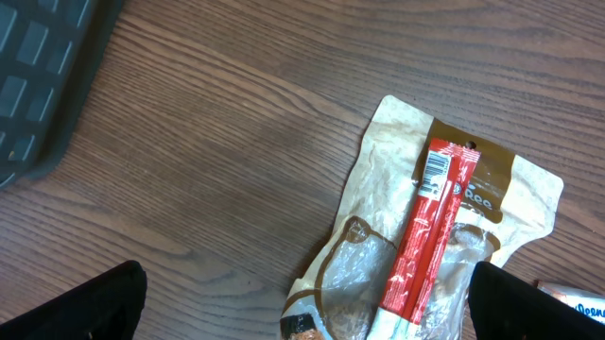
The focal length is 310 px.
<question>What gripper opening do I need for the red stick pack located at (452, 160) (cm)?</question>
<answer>2.8 centimeters.</answer>
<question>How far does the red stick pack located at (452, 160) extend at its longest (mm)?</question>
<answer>125 millimeters.</answer>
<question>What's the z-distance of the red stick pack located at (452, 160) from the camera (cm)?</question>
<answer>21.4 centimeters.</answer>
